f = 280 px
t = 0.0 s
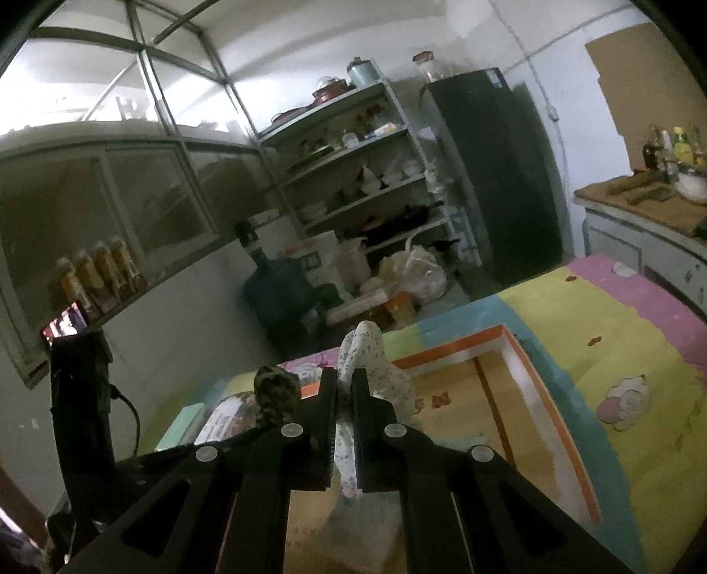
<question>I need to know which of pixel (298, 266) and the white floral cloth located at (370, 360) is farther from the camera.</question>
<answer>pixel (298, 266)</answer>
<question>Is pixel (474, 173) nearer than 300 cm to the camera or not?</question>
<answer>yes</answer>
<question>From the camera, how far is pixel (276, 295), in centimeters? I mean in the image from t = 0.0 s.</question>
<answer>~101 cm</answer>
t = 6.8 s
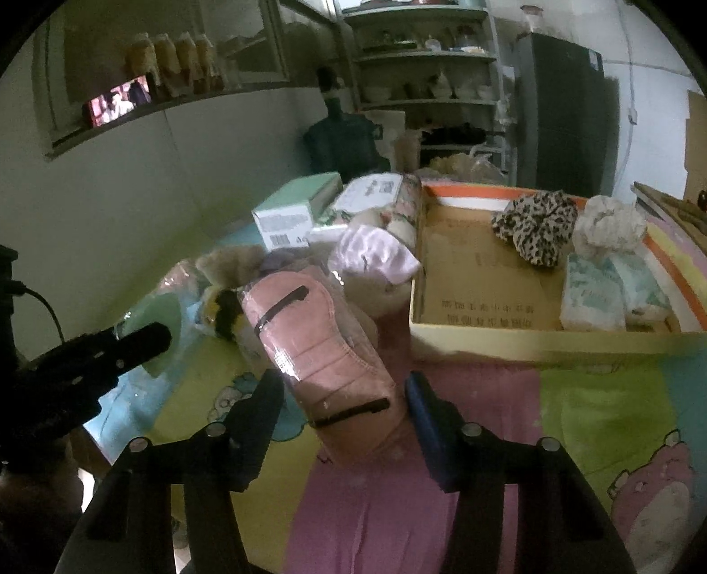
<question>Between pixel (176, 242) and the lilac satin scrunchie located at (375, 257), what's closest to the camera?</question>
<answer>the lilac satin scrunchie located at (375, 257)</answer>
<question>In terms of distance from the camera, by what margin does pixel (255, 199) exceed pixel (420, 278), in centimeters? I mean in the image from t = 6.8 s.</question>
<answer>~32 cm</answer>
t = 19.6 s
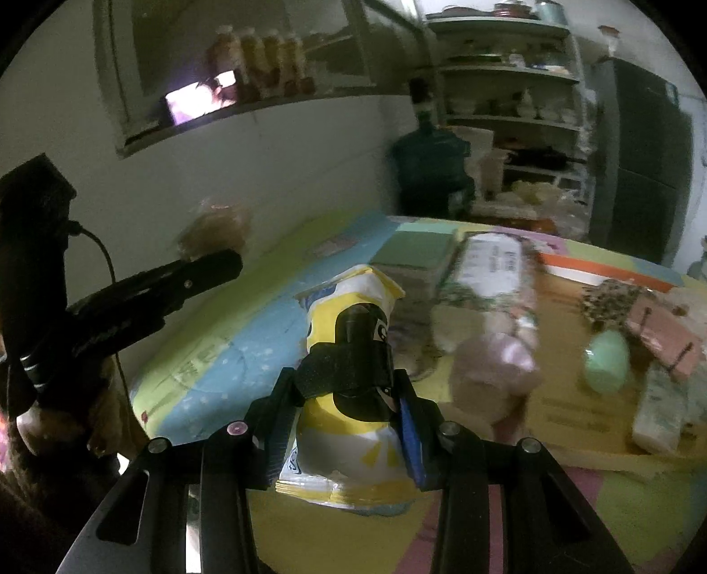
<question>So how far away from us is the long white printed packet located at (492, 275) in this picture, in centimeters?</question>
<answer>~21 cm</answer>
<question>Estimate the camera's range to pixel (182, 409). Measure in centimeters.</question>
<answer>~22 cm</answer>
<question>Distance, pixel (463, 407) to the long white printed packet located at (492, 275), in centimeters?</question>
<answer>~11 cm</answer>
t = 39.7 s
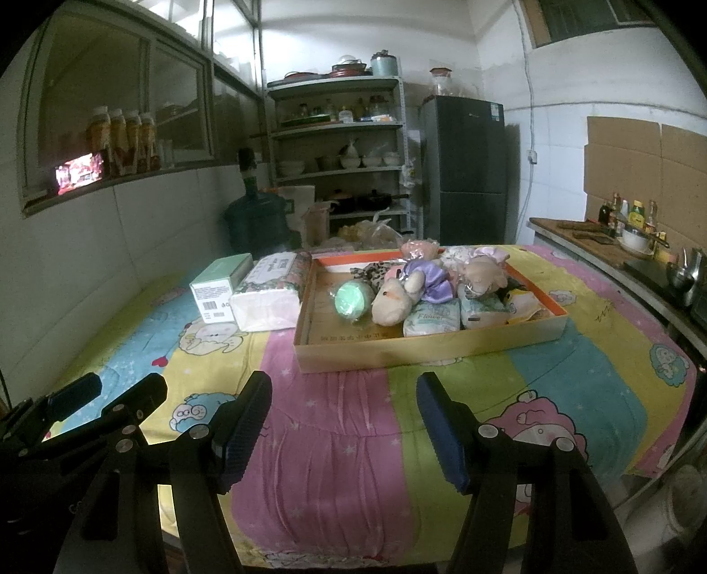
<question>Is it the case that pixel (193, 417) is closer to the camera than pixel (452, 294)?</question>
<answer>yes</answer>
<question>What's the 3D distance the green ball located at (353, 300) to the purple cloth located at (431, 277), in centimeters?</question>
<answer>~9 cm</answer>
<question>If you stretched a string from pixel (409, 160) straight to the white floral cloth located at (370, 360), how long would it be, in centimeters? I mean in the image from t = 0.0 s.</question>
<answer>~192 cm</answer>
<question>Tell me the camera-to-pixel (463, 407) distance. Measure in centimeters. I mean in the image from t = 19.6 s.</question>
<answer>~15 cm</answer>
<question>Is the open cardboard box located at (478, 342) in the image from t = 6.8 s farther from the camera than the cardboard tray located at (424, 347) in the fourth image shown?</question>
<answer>no</answer>
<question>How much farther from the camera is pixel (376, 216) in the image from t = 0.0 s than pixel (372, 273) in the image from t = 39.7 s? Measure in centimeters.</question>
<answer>167 cm</answer>
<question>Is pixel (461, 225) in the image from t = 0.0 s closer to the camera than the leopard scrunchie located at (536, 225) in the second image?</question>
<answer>no</answer>
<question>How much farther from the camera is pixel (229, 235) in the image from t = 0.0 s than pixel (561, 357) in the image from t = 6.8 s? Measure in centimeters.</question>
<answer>108 cm</answer>
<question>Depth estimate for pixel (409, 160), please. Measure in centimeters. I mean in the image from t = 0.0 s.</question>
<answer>~177 cm</answer>
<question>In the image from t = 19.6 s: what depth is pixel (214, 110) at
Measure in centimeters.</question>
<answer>~34 cm</answer>
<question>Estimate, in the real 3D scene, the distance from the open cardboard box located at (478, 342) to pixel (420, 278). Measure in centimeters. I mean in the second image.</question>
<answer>~7 cm</answer>
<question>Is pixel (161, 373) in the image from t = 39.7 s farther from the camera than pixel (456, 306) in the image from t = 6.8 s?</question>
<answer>yes</answer>
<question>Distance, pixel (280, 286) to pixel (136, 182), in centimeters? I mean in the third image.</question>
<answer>~26 cm</answer>
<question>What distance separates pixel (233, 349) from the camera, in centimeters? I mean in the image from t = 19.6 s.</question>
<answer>~29 cm</answer>
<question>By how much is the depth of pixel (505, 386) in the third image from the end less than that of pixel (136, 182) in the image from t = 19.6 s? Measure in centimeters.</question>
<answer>13 cm</answer>
